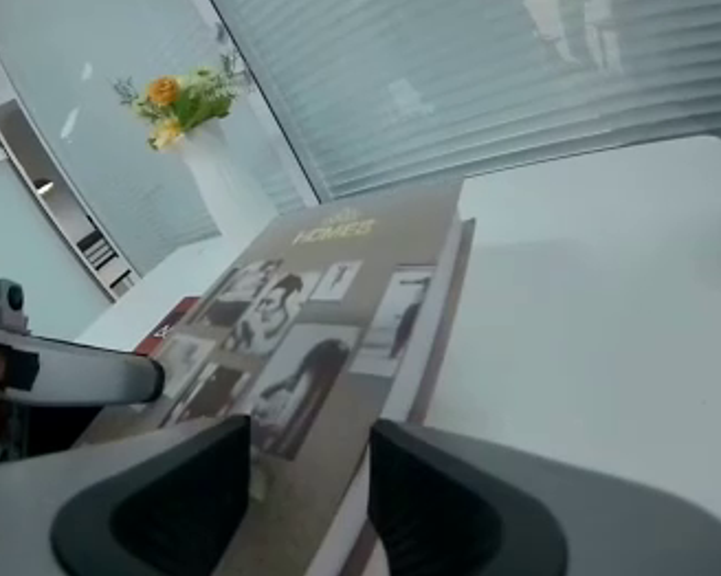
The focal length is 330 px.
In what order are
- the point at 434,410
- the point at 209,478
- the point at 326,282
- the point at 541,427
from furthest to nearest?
the point at 434,410 > the point at 541,427 > the point at 326,282 > the point at 209,478

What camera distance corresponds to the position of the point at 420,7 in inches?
13.93

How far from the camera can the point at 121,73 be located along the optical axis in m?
0.564

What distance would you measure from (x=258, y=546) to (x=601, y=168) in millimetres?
461

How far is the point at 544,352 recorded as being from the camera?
222 mm

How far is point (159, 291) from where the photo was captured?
26.27 inches

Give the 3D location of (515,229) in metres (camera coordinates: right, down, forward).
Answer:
(0.162, -0.058, 0.333)

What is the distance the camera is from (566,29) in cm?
31.3

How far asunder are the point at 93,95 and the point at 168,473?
1059 mm

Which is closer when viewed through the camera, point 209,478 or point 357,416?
point 209,478

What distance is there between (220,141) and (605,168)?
18.95 inches

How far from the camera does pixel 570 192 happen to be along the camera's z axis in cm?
33.8

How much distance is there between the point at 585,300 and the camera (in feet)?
0.773

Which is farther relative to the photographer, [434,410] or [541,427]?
[434,410]

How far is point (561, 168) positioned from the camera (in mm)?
380

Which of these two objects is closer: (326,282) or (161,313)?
(326,282)

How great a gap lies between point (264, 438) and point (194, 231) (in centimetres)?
87.4

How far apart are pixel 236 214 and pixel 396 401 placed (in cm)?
38.5

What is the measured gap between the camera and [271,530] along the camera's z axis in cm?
9.9

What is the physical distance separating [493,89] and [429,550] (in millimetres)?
492

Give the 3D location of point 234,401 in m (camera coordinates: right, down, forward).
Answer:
(-0.052, 0.049, 0.132)

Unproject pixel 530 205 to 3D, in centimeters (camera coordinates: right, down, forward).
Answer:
(19.2, -8.8, 35.1)

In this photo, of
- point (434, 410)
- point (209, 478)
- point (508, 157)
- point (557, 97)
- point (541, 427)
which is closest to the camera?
point (209, 478)
